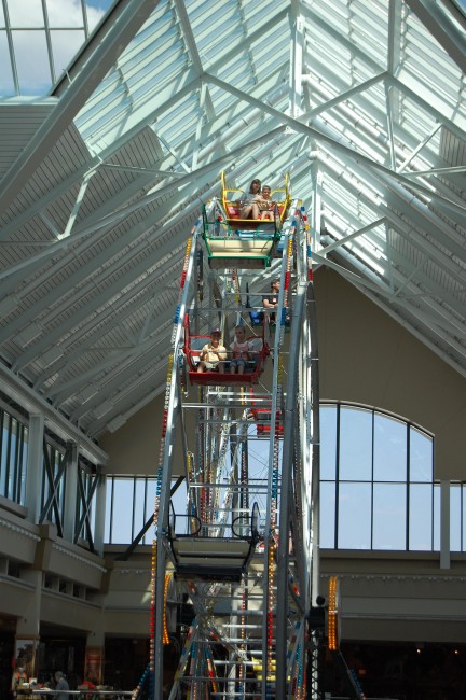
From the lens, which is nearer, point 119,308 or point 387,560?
point 119,308

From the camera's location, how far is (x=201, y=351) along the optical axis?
83.0ft

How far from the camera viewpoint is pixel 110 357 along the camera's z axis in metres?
45.1

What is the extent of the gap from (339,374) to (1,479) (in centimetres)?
1758

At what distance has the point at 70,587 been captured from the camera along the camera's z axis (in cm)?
4959

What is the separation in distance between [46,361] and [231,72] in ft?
42.5

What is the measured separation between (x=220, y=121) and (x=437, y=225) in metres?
7.41

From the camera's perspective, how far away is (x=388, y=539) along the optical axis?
175 feet

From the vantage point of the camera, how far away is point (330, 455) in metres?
54.5

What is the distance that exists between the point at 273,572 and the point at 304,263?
855cm

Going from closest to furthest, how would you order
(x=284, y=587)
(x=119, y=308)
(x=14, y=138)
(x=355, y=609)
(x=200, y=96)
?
1. (x=284, y=587)
2. (x=14, y=138)
3. (x=200, y=96)
4. (x=119, y=308)
5. (x=355, y=609)

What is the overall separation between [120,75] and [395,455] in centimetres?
2735

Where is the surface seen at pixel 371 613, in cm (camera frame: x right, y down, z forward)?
(584, 1112, 5153)

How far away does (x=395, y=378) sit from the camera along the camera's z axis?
53.6 metres

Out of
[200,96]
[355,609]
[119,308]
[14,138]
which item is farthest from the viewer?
[355,609]

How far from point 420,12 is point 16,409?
78.9ft

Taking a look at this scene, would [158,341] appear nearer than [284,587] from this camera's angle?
No

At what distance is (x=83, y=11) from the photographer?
2653 centimetres

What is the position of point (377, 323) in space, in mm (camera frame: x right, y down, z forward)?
(6387, -1172, 54219)

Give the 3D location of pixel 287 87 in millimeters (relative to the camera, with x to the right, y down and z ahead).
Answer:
(1720, -8293, 38594)

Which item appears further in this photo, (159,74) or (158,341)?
(158,341)

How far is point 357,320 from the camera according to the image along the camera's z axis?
54219 mm

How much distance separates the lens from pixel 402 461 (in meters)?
53.8
